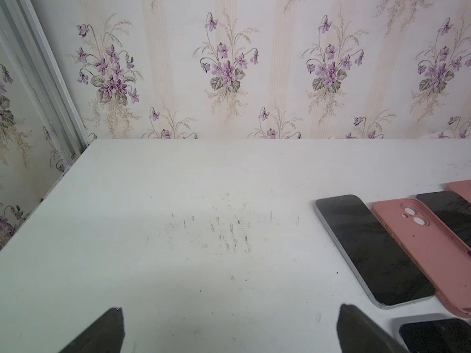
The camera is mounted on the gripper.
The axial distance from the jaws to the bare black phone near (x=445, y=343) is 0.052 metres.
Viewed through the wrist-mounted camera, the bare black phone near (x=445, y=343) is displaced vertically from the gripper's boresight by 0.107 metres down.
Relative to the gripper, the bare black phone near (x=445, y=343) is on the right.
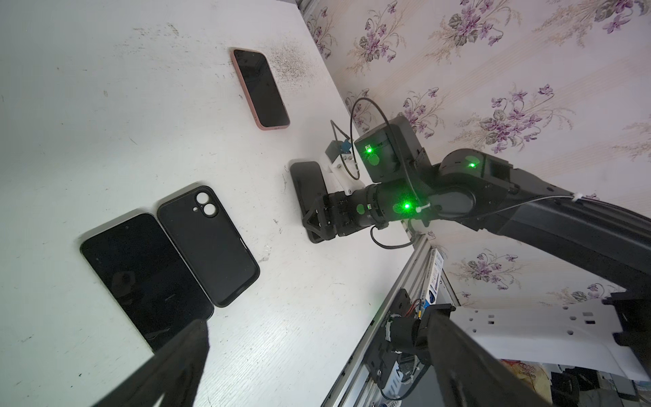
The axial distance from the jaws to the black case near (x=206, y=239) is 0.196 metres.
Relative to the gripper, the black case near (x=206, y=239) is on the left.
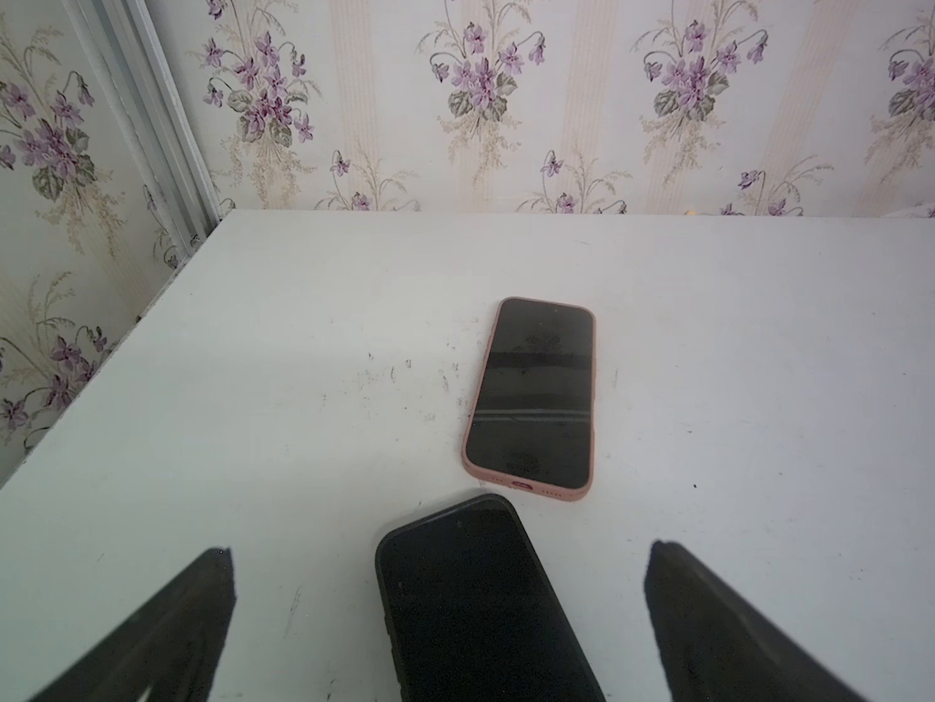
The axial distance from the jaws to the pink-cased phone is 0.116 metres.
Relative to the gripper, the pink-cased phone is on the right.
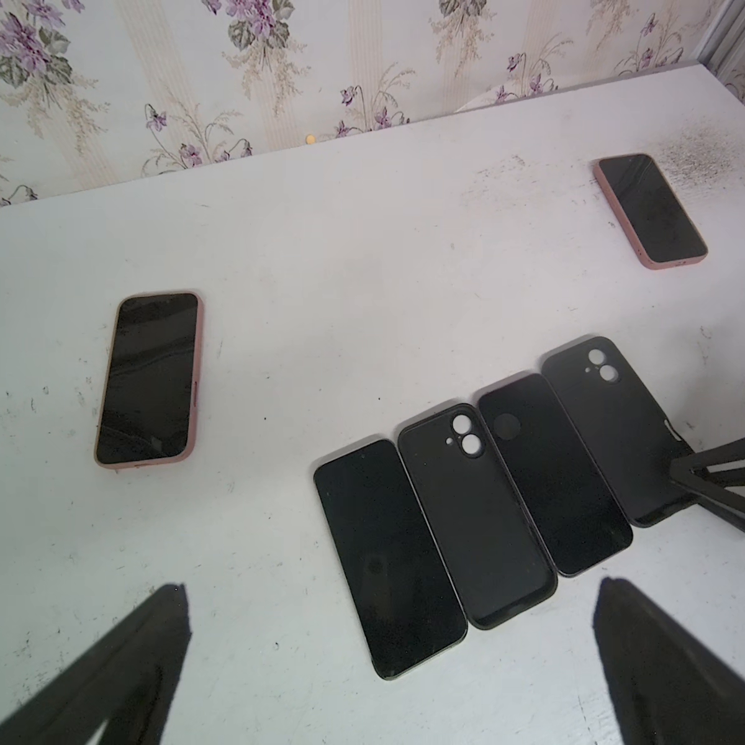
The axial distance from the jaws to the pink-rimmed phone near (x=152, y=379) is 0.253 metres.
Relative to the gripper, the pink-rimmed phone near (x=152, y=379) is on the left.
